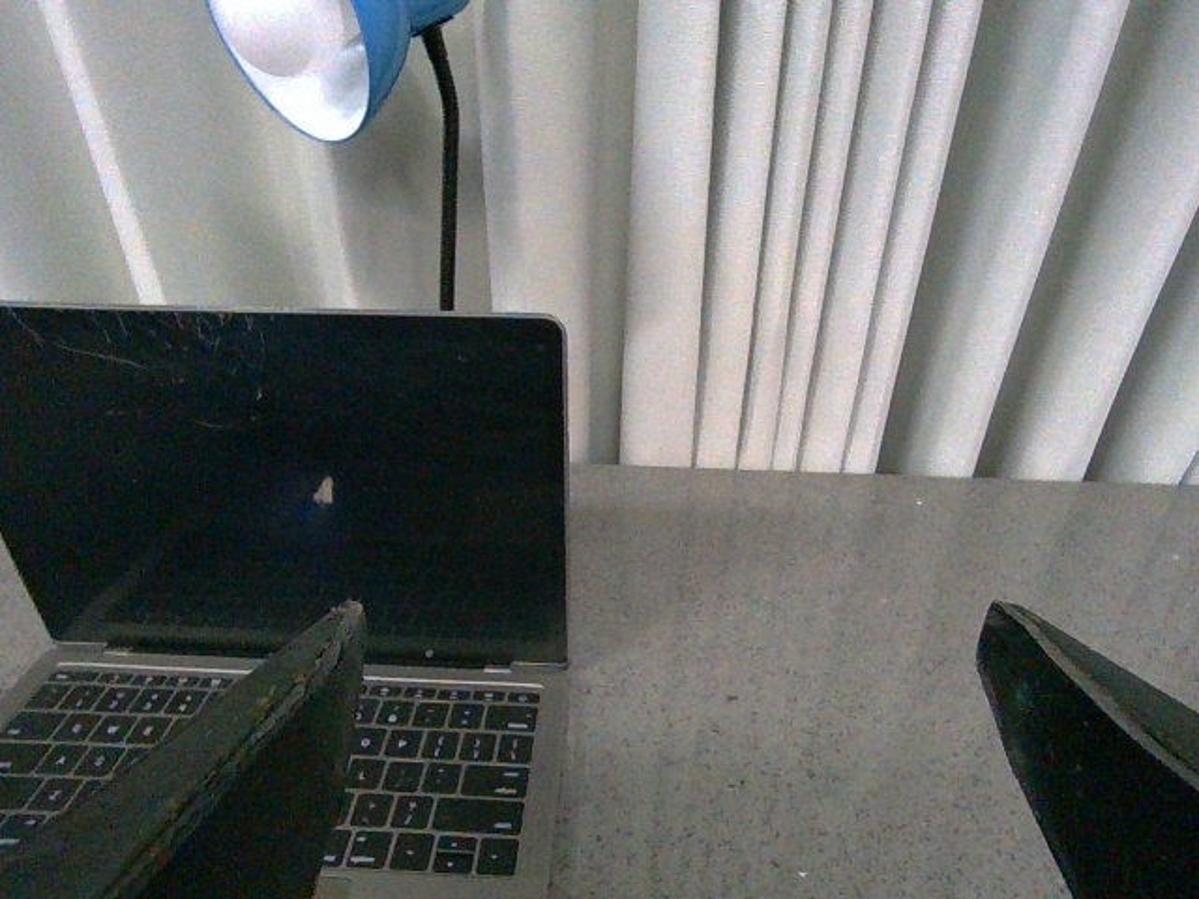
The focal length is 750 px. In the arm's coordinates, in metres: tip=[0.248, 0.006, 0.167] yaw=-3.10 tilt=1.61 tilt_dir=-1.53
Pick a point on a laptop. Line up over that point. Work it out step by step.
Laptop: pixel (218, 476)
Where the gripper would land: below the image
Offset right in the image ≈ -0.201 m
Offset up in the image ≈ 0.243 m
Image right, in the arm's axes = (cos(yaw), sin(yaw)) = (cos(-3.10), sin(-3.10)) = (-0.999, -0.042)
Image up, in the arm's axes = (-sin(yaw), cos(yaw)) = (0.042, -0.999)
Move = offset right · image right + offset up · image up = -0.201 · (-0.999, -0.042) + 0.243 · (0.042, -0.999) = (0.211, -0.234) m
Goal = tip + move = (0.248, 0.006) + (0.211, -0.234) = (0.459, -0.228) m
Distance to move = √(0.211² + (-0.234)²) = 0.315 m
Already lined up (within 0.02 m)? 0.315 ≥ 0.02, so no
